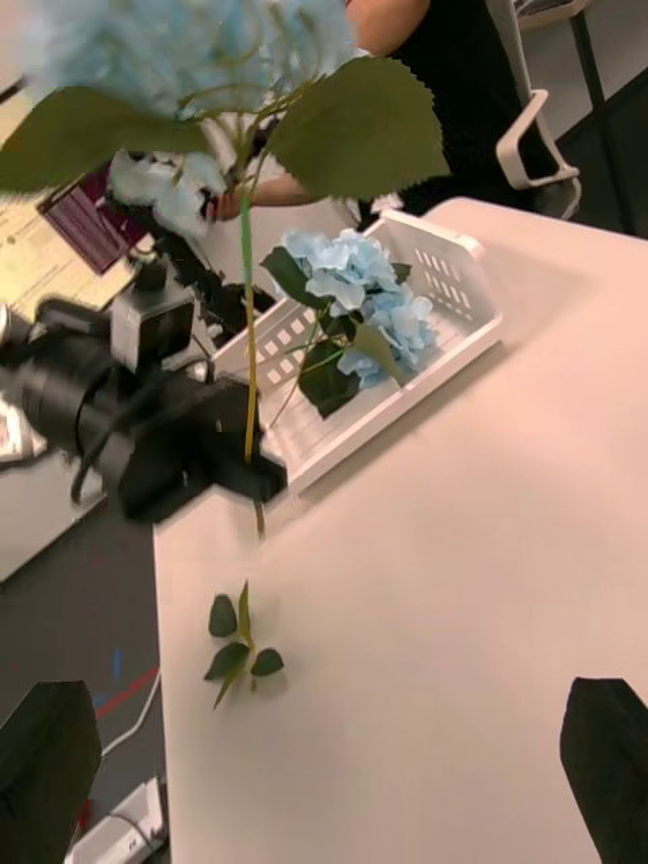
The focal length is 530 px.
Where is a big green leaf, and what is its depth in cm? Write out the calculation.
Pixel: (280, 262)
Endpoints: (271, 253), (316, 308)
Span in the image = √((316 − 271)² + (308 − 253)²) = 71 px
Real span ≈ 7.9 cm
Depth = focal length × real span ÷ span in the image = 530 × 7.9 ÷ 71 = 59.0 cm
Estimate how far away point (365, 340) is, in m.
0.63
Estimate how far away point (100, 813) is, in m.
1.46
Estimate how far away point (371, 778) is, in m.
0.39
